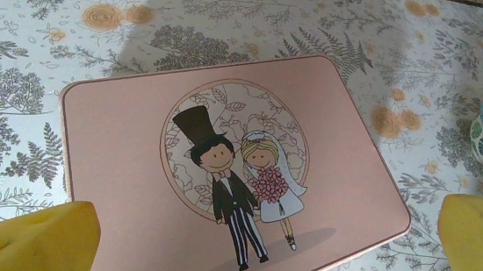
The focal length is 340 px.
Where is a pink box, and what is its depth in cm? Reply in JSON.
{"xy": [136, 170], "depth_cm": 23.2}
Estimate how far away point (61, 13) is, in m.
0.377
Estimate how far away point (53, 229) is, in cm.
7.7
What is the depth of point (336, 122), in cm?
30.6
